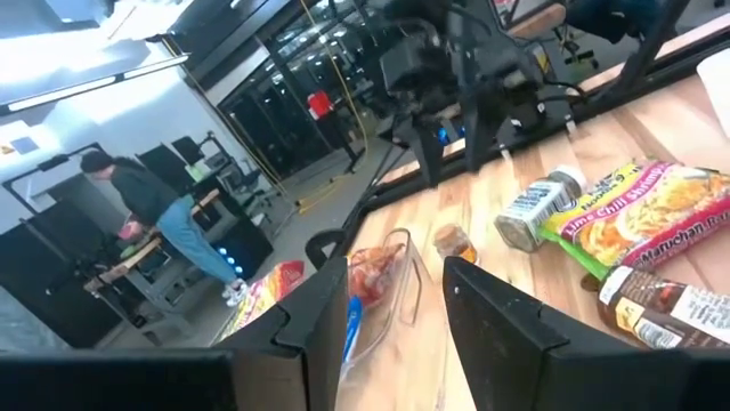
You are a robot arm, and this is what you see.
1. If you nudge a selection box from the spice jar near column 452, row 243 to the noodle packet near column 655, row 206 on this image using arrow keys, do you press right or left?
right
2. If a robot used the noodle packet near column 655, row 206's position as its estimate of where the spice jar is, which way would that estimate be off in the image, left or right?
right
